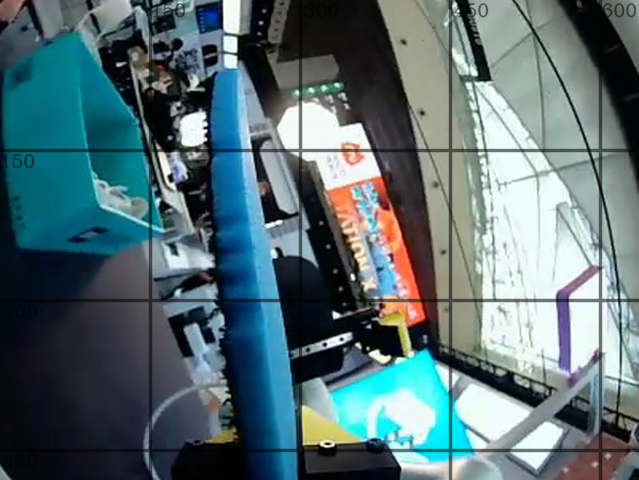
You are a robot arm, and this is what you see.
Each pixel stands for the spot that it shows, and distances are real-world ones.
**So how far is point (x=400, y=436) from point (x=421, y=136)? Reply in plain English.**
Measured point to point, point (x=400, y=436) and point (x=421, y=136) are 5.06 metres apart.

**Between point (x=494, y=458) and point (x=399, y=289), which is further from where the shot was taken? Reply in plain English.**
Depth comparison of point (x=399, y=289) and point (x=494, y=458): the farther is point (x=399, y=289).

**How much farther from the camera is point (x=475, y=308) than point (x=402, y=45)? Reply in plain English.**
The depth offset of point (x=475, y=308) relative to point (x=402, y=45) is 0.82 metres.

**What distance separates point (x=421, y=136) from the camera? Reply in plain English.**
Point (x=421, y=136) has a depth from the camera of 5.50 metres.

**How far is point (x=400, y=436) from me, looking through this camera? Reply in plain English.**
From the viewpoint of this photo, point (x=400, y=436) is 1.52 metres away.

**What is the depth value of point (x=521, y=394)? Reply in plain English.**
Point (x=521, y=394) lies at roughly 4.30 metres from the camera.

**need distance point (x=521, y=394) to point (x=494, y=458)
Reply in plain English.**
In the real scene, point (x=521, y=394) and point (x=494, y=458) are separated by 3.51 metres, point to point.

